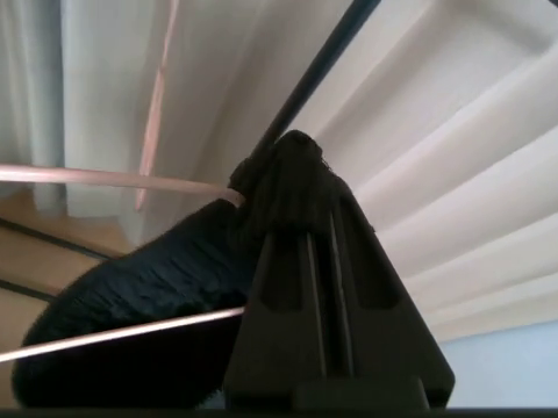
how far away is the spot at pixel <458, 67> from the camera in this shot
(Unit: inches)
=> 20.2
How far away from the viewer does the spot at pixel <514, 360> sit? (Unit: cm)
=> 111.9
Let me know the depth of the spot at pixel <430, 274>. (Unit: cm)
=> 101.8
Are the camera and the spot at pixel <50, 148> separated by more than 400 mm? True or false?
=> true
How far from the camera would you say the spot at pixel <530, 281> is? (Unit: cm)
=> 90.5
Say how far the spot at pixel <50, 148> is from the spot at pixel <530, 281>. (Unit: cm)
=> 118.4
